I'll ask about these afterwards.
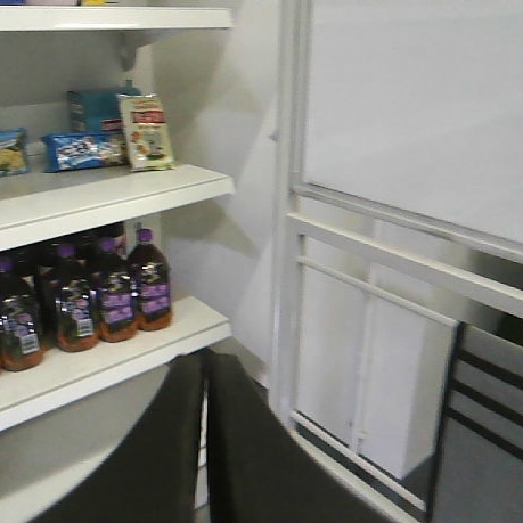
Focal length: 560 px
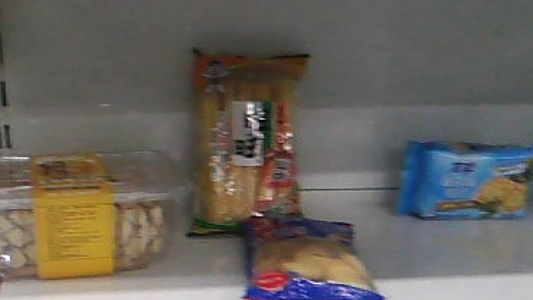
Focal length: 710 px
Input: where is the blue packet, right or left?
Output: right
